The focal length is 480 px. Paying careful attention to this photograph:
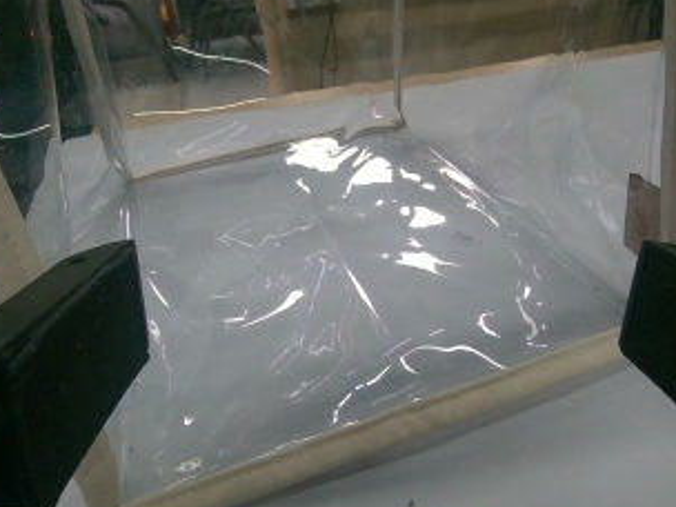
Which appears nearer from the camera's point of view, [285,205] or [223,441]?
[223,441]

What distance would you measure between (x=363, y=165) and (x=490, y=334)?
0.164m

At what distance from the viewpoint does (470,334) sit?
19.5 centimetres

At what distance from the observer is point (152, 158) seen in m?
0.339

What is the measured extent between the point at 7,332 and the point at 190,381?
4.95 inches

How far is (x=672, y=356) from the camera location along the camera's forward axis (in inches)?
2.76

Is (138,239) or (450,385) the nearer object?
(450,385)

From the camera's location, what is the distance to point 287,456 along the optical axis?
149 millimetres

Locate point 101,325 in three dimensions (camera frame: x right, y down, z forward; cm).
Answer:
(-3.9, 1.2, 7.8)

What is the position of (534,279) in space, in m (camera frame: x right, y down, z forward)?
(0.089, 0.012, 0.220)

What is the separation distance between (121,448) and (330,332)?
86mm

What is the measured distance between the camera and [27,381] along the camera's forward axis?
6.1 cm

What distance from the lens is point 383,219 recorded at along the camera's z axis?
26.7 cm

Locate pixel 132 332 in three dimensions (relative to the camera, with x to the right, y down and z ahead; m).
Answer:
(-0.038, 0.014, 0.088)

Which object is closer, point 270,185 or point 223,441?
point 223,441

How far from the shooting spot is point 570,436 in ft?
0.510

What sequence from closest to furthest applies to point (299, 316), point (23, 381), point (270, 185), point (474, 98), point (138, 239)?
point (23, 381), point (299, 316), point (138, 239), point (270, 185), point (474, 98)

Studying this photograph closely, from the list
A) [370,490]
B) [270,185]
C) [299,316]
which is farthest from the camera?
[270,185]

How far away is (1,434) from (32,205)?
54 mm

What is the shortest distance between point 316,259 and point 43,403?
0.180 metres

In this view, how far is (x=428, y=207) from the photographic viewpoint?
10.83 inches

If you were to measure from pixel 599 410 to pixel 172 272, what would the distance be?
190 millimetres

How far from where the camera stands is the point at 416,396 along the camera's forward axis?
17.2cm
